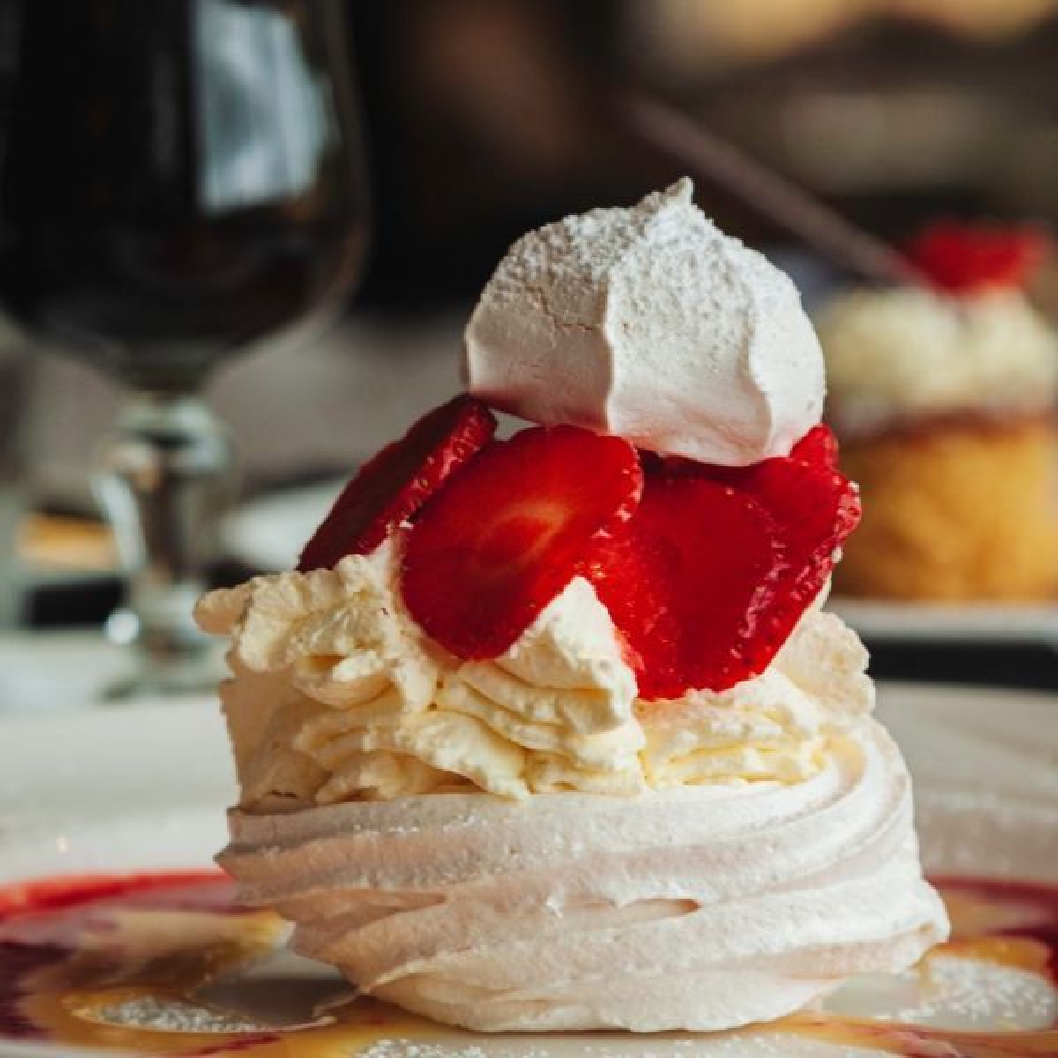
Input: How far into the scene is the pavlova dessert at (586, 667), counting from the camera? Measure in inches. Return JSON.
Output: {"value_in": 15.9}
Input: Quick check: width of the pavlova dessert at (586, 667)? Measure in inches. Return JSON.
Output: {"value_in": 3.3}
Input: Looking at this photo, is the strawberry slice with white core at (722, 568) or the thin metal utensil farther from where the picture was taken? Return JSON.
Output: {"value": "thin metal utensil"}
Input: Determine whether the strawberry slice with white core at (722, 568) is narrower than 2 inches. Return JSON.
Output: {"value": true}
